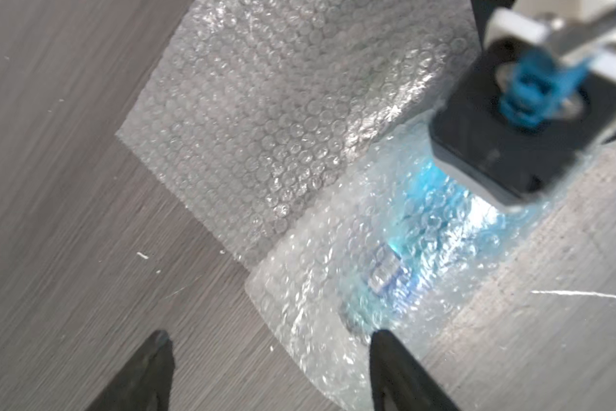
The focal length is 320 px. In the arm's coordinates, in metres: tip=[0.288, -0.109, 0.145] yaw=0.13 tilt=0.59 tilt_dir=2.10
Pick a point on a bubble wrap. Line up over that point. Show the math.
Bubble wrap: at (323, 41)
Going straight down, the gripper lands at: (313, 259)
Error right in the picture ≈ 0.008 m
Error up in the picture ≈ 0.141 m
Picture right, in the arm's axes = (cos(yaw), sin(yaw)) = (cos(0.13), sin(0.13)) = (0.992, 0.130)
Picture up, in the arm's axes = (-sin(yaw), cos(yaw)) = (-0.130, 0.992)
Move = error right × picture right + error up × picture up = 0.008 × (0.992, 0.130) + 0.141 × (-0.130, 0.992) = (-0.010, 0.141) m
Goal = tip + move = (0.288, -0.109) + (-0.010, 0.141) = (0.278, 0.032) m
Length of the move = √((-0.010)² + 0.141²) = 0.141 m
Lined up already (within 0.02 m)? 0.141 ≥ 0.02, so no
